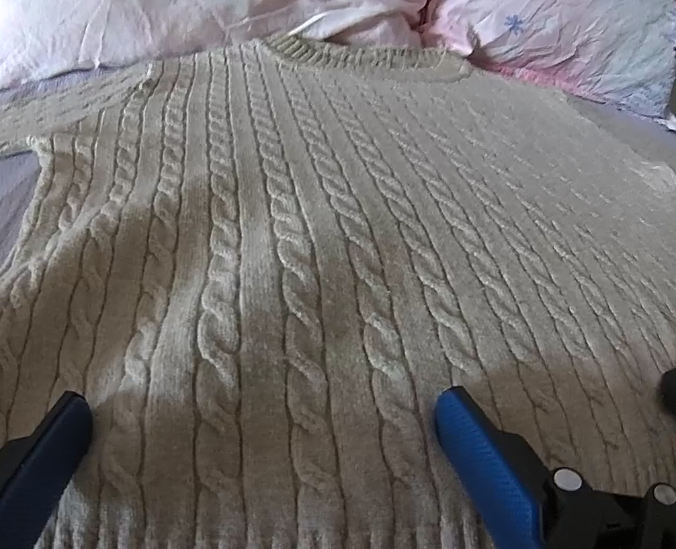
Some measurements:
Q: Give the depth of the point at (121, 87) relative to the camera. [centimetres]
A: 28 cm, roughly.
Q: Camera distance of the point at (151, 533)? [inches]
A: That's 3 in.
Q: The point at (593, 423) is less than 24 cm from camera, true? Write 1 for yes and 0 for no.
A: 1
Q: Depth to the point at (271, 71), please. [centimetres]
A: I'd estimate 32 cm.
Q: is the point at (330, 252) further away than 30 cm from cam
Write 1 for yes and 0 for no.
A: 0
